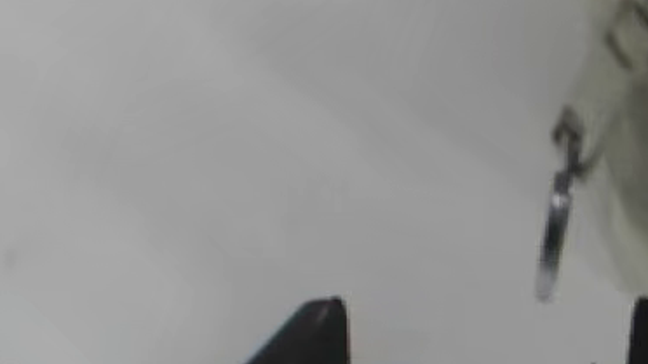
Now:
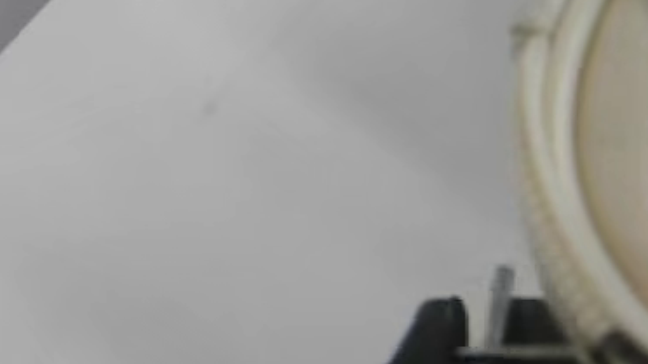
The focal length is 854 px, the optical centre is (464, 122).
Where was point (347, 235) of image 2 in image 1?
[345, 93]
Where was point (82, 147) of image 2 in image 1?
[84, 7]
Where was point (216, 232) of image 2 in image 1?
[218, 87]
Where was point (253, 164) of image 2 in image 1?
[255, 27]
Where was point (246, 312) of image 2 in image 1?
[247, 159]
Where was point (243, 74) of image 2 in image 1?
out of view
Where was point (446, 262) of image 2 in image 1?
[440, 117]
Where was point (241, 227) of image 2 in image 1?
[242, 83]
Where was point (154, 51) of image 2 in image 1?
out of view
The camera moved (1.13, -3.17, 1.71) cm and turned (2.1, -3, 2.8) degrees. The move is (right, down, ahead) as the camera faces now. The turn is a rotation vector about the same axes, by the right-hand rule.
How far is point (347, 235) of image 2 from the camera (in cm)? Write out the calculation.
Match in image 1: (345, 93)
Lens distortion: small
Corrected for the turn = (345, 93) rotated by (-2.1, 3, -2.8) degrees = (390, 129)
Parallax in y = 129 − 235 = -106 px
Pixels from centre = 129 − 122 = 7 px
Depth = (focal length × move down − pixels from centre × move ahead) ÷ parallax = (854 × (-3.17) − 7 × 1.71) ÷ (-106) = (-2707.18 − 11.97) ÷ (-106) = -2719.15 ÷ (-106) = 25.7 cm
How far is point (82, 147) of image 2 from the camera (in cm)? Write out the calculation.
Match in image 1: (84, 7)
Lens distortion: small
Corrected for the turn = (84, 7) rotated by (-2.1, 3, -2.8) degrees = (133, 58)
Parallax in y = 58 − 147 = -89 px
Pixels from centre = 58 − 122 = -64 px
Depth = (focal length × move down − pixels from centre × move ahead) ÷ parallax = (854 × (-3.17) − (-64) × 1.71) ÷ (-89) = (-2707.18 − (-109.44)) ÷ (-89) = -2597.74 ÷ (-89) = 29.2 cm
